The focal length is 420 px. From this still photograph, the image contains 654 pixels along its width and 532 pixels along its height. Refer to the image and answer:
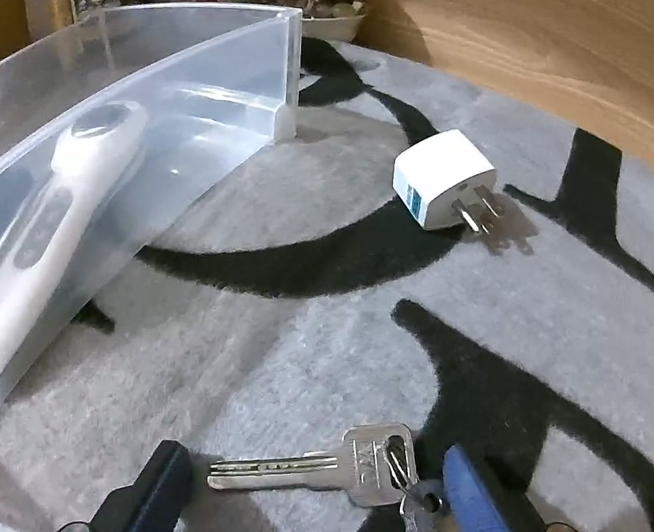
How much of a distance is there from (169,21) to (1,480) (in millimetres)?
251

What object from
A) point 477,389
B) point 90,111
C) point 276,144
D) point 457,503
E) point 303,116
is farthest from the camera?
point 303,116

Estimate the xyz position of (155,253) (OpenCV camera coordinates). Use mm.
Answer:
(-72, -7, 168)

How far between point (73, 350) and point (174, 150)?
0.290 ft

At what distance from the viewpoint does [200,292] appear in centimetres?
15.4

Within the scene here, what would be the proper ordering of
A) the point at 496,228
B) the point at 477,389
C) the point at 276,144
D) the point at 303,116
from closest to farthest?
1. the point at 477,389
2. the point at 496,228
3. the point at 276,144
4. the point at 303,116

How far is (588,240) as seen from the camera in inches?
7.71

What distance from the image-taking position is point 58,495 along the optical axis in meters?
0.10

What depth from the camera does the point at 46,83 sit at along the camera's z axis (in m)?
0.22

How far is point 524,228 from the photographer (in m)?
0.20

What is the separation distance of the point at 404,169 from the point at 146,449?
14.9 cm

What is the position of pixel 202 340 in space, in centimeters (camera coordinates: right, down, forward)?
(-4.3, 2.5, 14.0)

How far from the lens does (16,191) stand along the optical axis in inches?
3.85

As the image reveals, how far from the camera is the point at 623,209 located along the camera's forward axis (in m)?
0.22

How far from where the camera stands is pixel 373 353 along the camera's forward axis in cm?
14.1

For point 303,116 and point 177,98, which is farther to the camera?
point 303,116

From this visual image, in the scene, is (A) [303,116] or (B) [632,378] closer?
(B) [632,378]

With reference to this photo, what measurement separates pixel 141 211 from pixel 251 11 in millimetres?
122

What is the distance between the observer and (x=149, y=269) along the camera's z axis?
16.2cm

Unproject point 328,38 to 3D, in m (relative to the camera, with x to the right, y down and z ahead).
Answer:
(0.003, -0.199, 0.328)

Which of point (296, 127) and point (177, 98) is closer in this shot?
point (177, 98)

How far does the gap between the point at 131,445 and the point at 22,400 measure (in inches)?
1.99

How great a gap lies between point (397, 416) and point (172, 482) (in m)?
0.07
